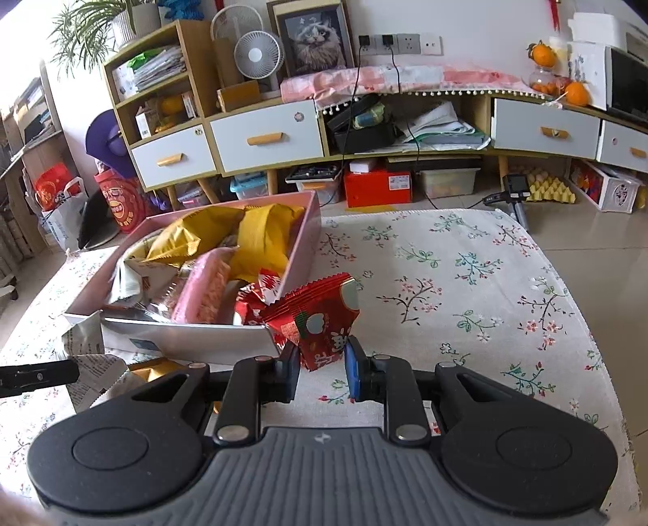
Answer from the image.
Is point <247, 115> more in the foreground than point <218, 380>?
no
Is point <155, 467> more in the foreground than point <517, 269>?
yes
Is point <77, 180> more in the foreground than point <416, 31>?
no
